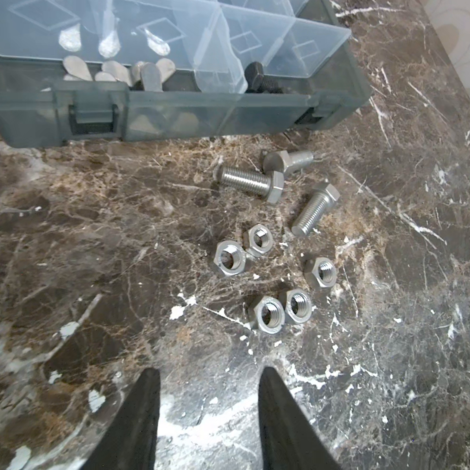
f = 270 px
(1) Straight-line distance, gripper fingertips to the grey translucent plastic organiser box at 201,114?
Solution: The distance from the fingertips to the grey translucent plastic organiser box at 201,114 is 154 mm.
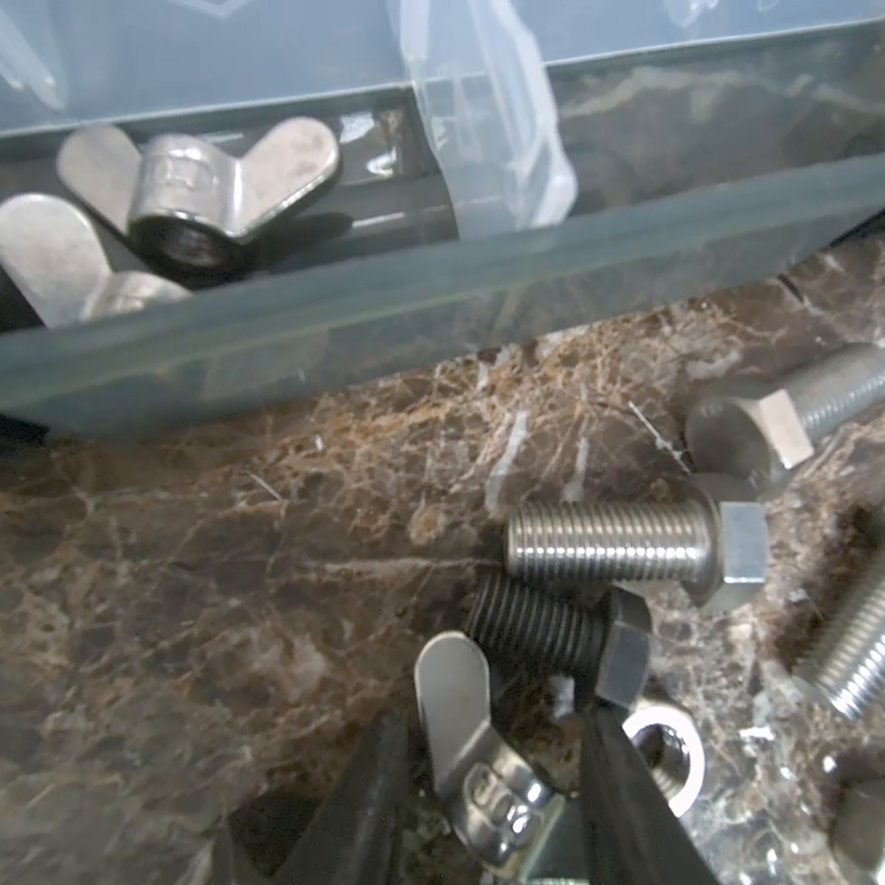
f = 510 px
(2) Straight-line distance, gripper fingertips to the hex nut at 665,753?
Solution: The distance from the fingertips to the hex nut at 665,753 is 41 mm.
